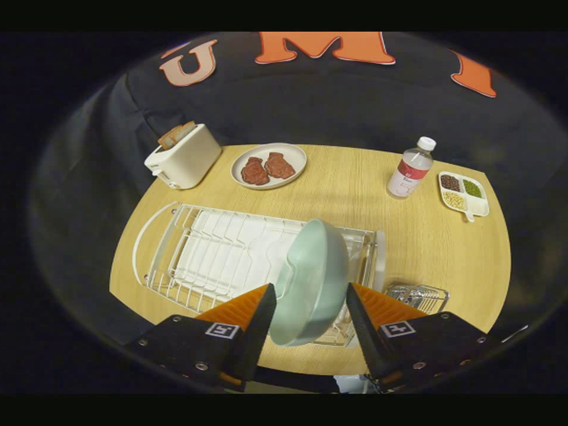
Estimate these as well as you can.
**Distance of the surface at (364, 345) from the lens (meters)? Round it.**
Approx. 0.07 m.

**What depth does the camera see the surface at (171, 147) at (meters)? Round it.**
Approx. 0.39 m.

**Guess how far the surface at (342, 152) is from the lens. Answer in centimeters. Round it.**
Approx. 44 cm.

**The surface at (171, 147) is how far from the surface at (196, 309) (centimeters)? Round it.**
Approx. 44 cm.

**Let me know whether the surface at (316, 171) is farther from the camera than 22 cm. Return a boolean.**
True

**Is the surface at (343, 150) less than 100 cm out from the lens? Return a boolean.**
True

